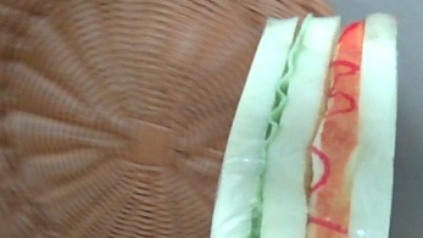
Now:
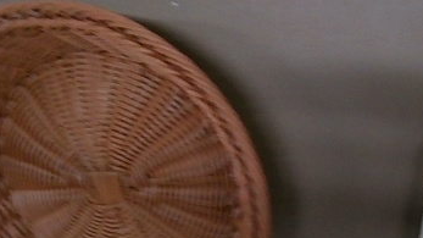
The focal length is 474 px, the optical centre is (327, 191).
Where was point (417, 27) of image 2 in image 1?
out of view
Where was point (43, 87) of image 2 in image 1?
out of view
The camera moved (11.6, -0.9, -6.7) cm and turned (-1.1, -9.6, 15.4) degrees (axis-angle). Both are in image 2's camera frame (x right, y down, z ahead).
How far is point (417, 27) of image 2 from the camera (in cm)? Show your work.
In image 1: out of view, so can't triangulate
Depth by eye ≈ 33.6 cm
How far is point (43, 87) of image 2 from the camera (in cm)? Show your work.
In image 1: out of view, so can't triangulate
Depth by eye ≈ 38.7 cm
